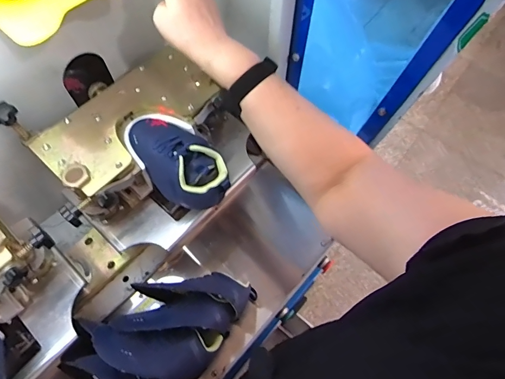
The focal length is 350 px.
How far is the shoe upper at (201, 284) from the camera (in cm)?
61.9
